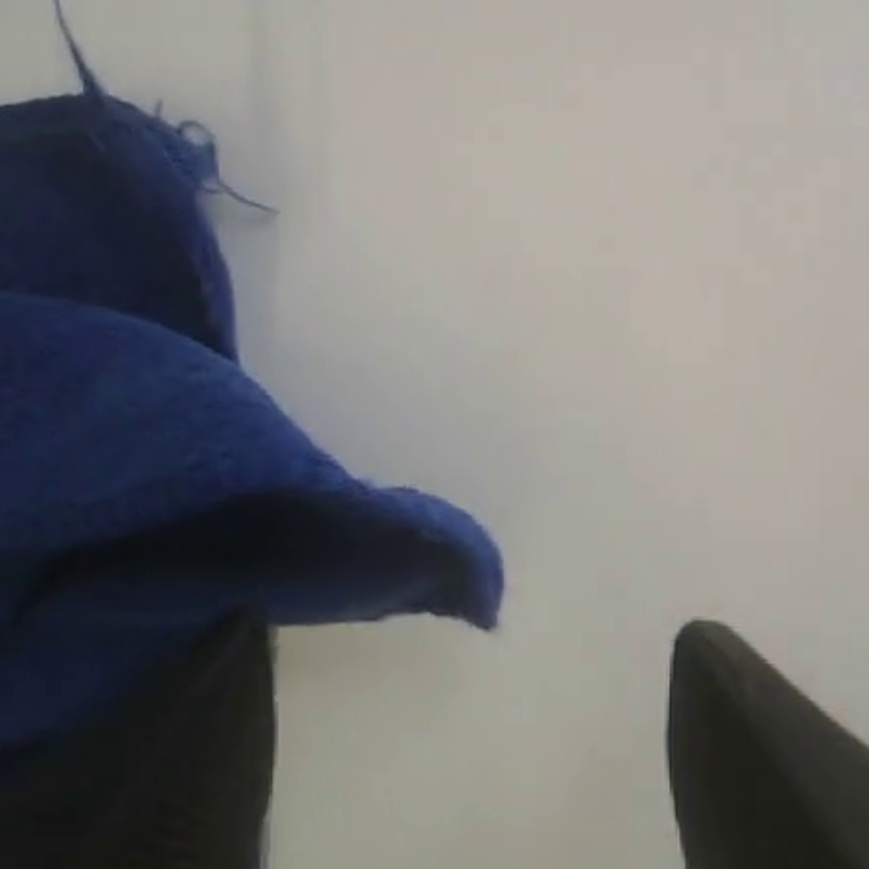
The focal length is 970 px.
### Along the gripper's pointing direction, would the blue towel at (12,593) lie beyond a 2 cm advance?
yes

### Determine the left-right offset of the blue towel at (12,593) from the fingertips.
My estimate is 72 mm to the left.

